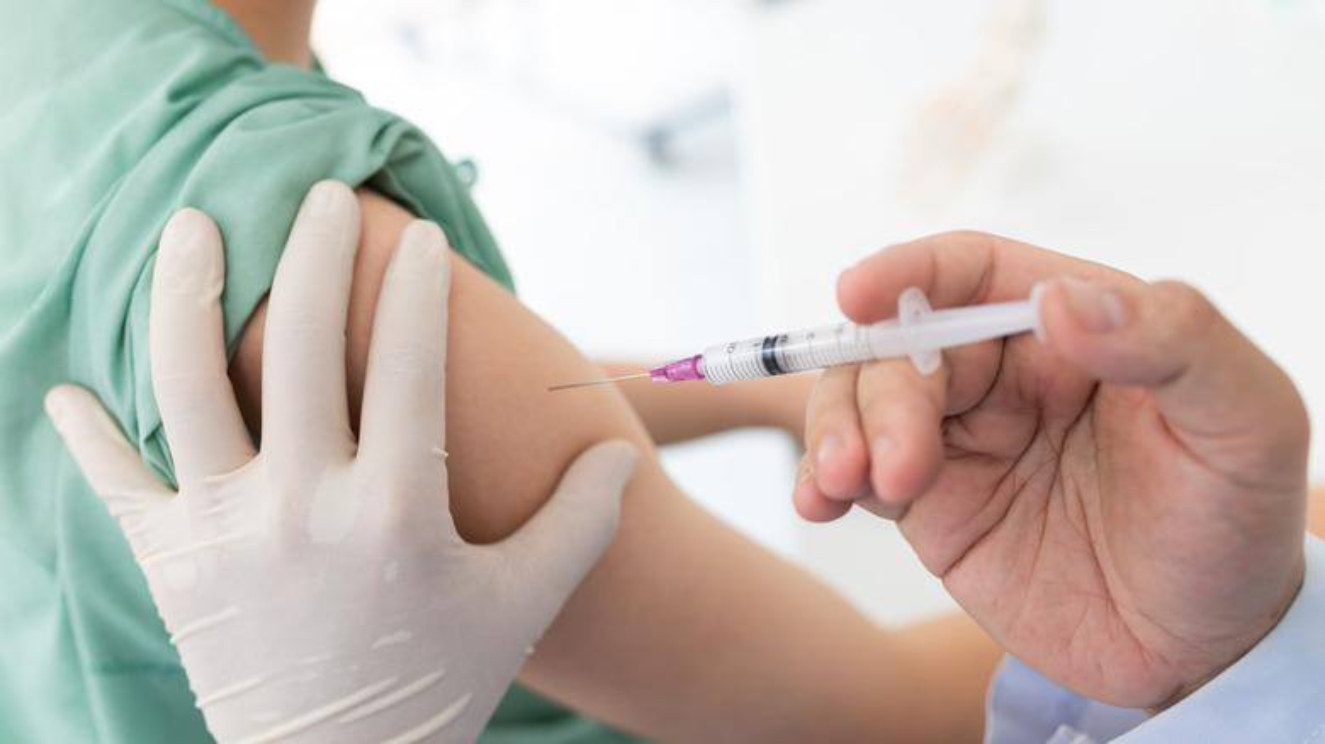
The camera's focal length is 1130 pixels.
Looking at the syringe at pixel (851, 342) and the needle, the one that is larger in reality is the syringe.
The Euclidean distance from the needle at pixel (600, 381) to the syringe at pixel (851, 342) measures 0.100 m.
